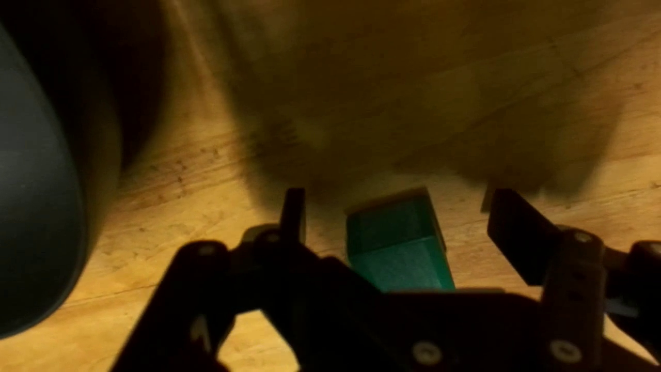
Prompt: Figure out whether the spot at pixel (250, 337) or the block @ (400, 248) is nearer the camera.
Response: The nearer one is the block @ (400, 248).

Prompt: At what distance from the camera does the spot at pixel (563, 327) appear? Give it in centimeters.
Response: I'd estimate 7.3 cm.

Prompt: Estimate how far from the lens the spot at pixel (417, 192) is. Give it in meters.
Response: Its depth is about 0.168 m.

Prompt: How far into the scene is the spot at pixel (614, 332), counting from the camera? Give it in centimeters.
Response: It's roughly 21.0 cm from the lens.

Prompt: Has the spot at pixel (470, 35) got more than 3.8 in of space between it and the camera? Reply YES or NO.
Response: YES

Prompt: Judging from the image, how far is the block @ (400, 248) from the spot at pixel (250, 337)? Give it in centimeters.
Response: 13.1 cm or so.

